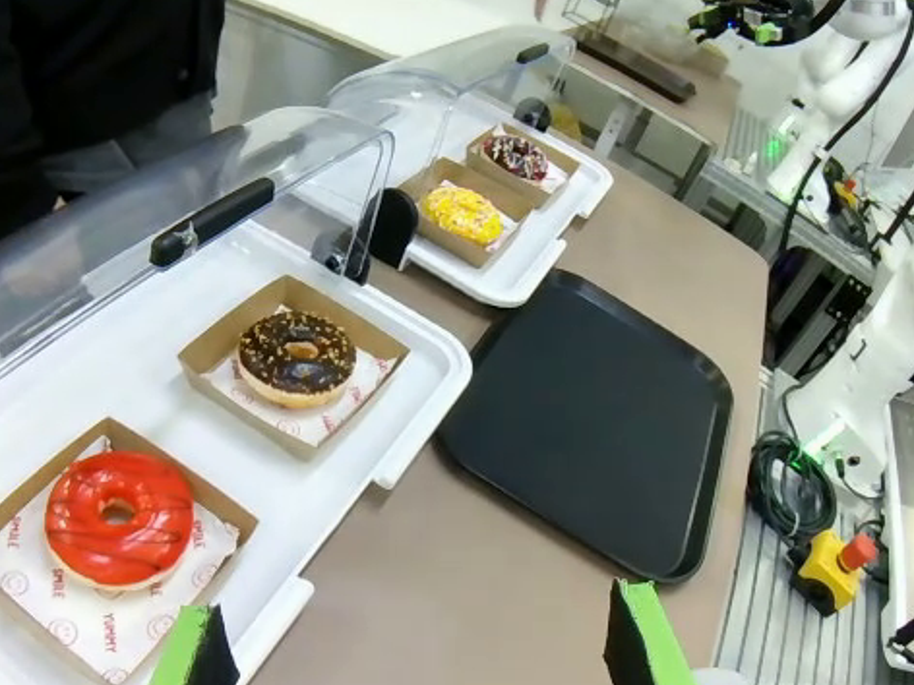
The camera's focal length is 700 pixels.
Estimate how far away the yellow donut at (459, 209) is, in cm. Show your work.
Real span ≈ 9.2 cm
Edges: (428, 194), (502, 231)
Apparent span = √((502 − 428)² + (231 − 194)²) = 83 px
Distance = focal length × real span ÷ apparent span = 700 × 9.2 ÷ 83 = 77.6 cm
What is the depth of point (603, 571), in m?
0.526
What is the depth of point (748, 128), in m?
1.750
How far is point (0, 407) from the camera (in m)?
0.470
